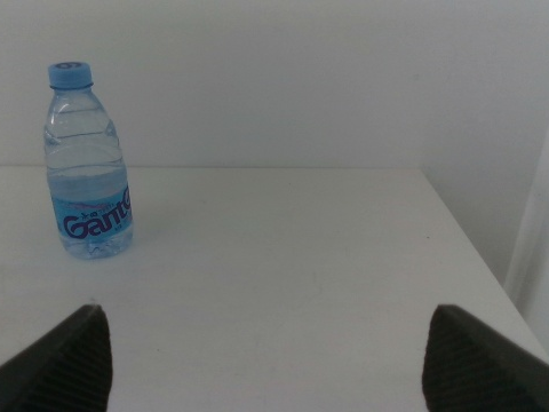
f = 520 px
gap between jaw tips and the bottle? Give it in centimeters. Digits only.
34

